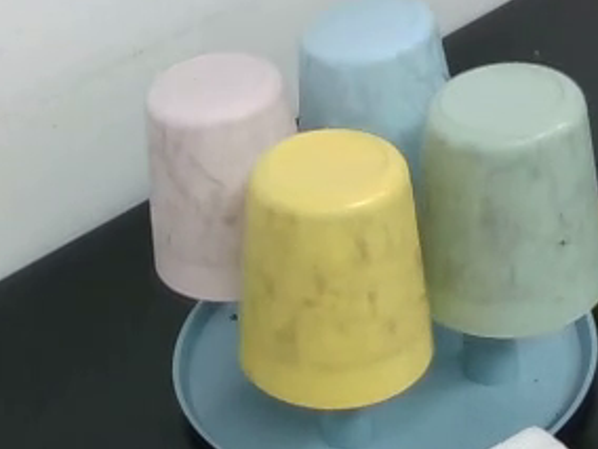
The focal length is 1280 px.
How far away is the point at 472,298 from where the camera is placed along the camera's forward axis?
523 mm

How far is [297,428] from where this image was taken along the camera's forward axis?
559 millimetres

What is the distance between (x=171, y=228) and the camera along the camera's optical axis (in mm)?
550

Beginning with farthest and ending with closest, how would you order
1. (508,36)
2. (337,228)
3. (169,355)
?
(508,36)
(169,355)
(337,228)

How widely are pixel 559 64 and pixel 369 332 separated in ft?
1.229

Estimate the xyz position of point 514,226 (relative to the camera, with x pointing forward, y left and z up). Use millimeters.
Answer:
(502, -82, -1)

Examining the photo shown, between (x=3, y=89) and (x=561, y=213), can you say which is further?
(x=3, y=89)

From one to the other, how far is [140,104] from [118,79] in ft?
0.074

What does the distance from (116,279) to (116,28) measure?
5.16 inches

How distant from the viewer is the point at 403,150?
1.803 feet

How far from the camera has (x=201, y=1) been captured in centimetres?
70.5

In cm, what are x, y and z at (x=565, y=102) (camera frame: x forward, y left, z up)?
(50.2, -10.0, 4.6)

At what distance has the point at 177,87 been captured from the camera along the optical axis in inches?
21.15

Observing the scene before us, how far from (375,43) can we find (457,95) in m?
0.051

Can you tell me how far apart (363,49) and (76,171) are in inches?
8.31

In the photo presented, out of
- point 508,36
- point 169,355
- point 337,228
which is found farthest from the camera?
point 508,36

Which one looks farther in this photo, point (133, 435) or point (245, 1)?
point (245, 1)

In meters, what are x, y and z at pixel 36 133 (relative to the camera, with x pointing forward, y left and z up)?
(0.665, 0.136, 0.047)

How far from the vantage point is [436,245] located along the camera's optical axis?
52.2 cm

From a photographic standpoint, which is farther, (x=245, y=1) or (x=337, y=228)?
(x=245, y=1)

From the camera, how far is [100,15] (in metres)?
0.665

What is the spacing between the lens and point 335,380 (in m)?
0.494

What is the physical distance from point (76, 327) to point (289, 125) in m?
0.180
